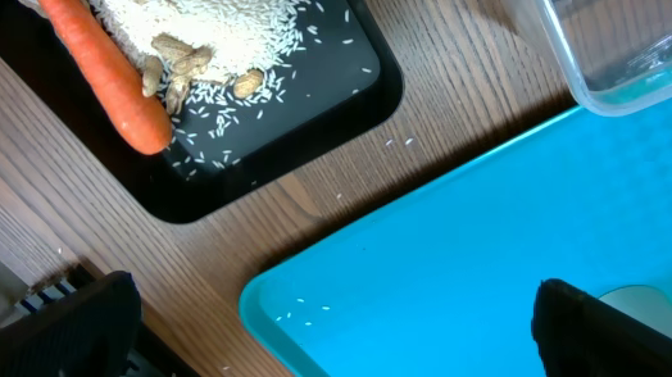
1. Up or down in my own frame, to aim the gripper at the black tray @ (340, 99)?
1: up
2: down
2
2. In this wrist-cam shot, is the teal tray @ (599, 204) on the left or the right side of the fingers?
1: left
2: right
2
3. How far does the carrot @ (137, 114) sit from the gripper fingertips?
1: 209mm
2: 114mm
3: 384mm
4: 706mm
1
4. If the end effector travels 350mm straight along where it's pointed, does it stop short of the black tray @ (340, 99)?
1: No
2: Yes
1
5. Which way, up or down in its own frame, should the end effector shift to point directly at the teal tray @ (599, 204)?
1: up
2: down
2
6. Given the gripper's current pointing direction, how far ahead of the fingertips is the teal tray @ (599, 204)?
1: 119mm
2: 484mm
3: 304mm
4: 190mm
4
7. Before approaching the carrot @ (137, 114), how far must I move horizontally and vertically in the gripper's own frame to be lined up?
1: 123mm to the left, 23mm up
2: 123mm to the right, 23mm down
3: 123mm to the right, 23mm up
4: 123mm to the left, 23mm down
4
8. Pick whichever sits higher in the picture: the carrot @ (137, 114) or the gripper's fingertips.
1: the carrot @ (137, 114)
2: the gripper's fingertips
1
